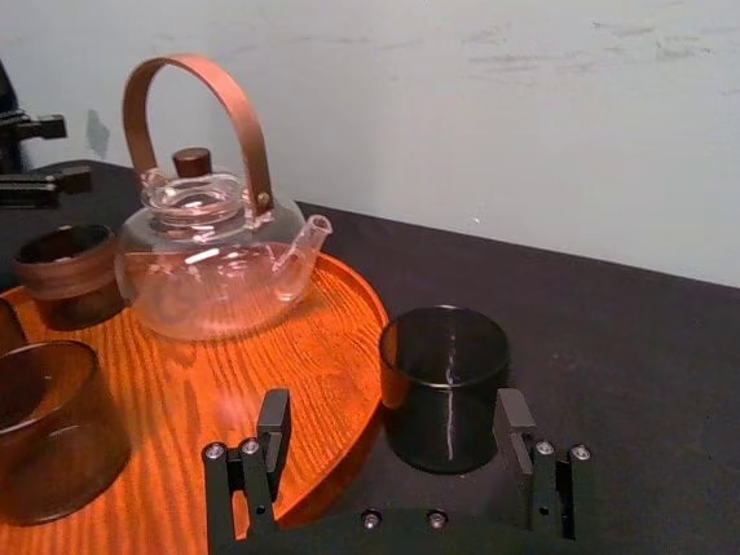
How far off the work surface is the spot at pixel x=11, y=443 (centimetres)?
Its height is 5.3cm.

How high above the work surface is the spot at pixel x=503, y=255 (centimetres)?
Its height is 0.0cm.

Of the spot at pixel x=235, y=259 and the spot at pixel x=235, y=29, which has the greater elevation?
The spot at pixel x=235, y=29 is higher.

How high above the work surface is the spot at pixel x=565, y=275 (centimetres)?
It's 0.0cm up.

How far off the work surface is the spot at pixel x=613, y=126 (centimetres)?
It's 10.8cm up.

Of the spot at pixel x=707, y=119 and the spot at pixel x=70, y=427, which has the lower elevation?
It's the spot at pixel x=70, y=427.

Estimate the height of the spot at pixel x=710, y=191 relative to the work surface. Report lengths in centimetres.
Its height is 6.7cm.

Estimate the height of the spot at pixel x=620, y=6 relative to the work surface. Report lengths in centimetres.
Its height is 19.2cm.

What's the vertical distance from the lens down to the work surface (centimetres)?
The camera is at 21.4cm.

